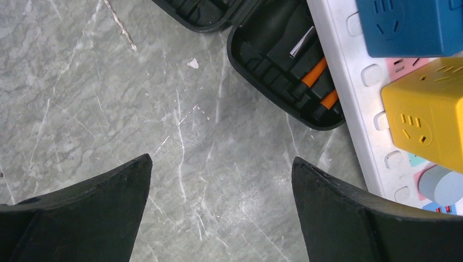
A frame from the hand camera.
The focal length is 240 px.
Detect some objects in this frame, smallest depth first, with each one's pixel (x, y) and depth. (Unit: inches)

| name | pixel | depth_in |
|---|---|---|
| blue plastic box | [391, 28] | 5.9 |
| yellow plastic box | [423, 107] | 6.2 |
| white plastic board | [390, 172] | 8.5 |
| orange screwdriver | [308, 81] | 9.1 |
| orange screwdriver | [327, 103] | 9.2 |
| black plastic tool case | [274, 73] | 9.7 |

